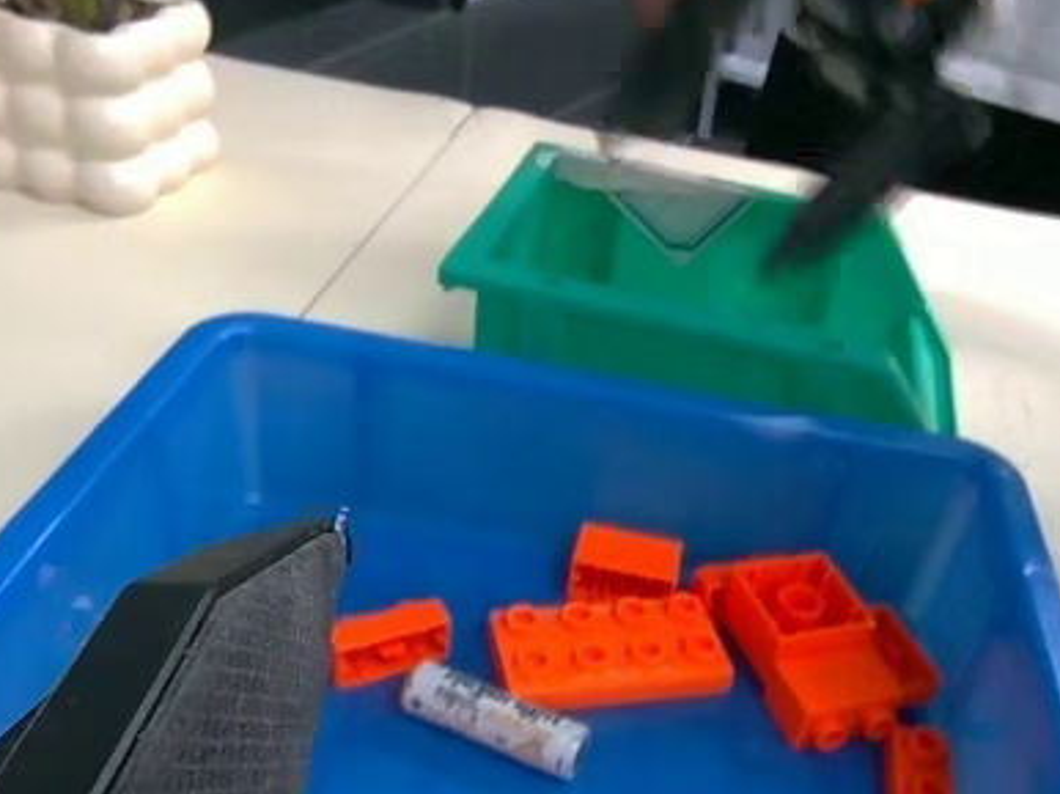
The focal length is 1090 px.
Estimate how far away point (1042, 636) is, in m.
0.249
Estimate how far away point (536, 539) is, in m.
0.331
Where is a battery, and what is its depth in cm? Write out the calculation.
Location: (492, 721)
Edges: (402, 681), (579, 755)
Size in the image = √((579 - 402)² + (755 - 681)²) = 192 px
True size ≈ 4.8 cm
Depth = focal length · true size / size in the image = 1090 · 4.8 / 192 = 27.2 cm
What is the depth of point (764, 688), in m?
0.293
